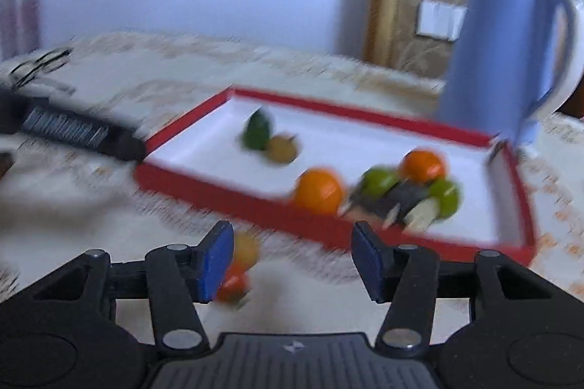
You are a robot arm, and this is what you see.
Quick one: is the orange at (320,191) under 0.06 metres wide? Yes
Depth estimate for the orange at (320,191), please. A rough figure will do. Roughly 0.25 metres
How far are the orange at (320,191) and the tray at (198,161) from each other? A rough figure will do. Roughly 0.14 metres
